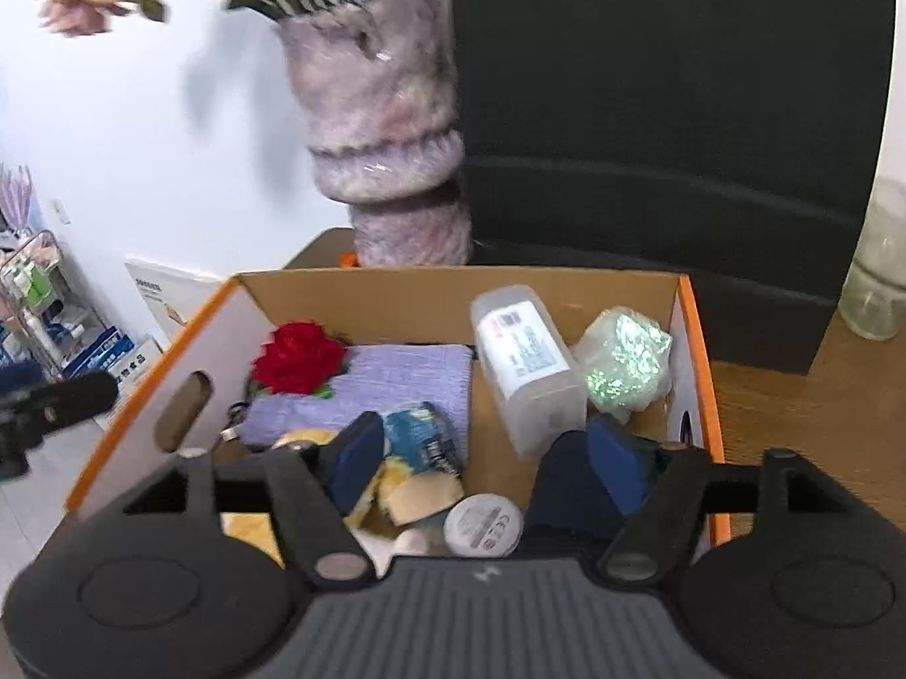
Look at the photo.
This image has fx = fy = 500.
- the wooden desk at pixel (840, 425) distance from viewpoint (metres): 0.25
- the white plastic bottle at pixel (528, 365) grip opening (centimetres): 4
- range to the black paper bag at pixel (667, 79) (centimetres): 23
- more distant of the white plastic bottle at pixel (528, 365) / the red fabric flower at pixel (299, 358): red fabric flower
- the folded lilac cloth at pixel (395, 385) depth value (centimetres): 31
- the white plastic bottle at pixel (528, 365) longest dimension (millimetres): 92
